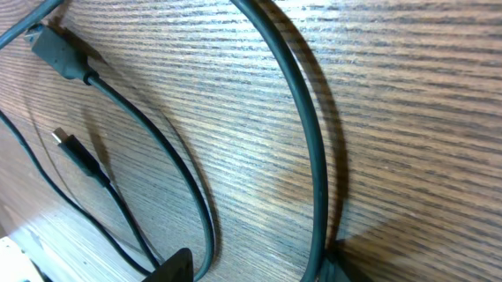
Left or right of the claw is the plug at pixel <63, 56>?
Left
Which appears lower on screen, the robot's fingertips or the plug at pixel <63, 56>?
The robot's fingertips
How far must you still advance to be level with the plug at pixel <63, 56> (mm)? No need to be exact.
About 58 millimetres
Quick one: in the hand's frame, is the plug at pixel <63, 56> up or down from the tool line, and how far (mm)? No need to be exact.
Up by 60 millimetres
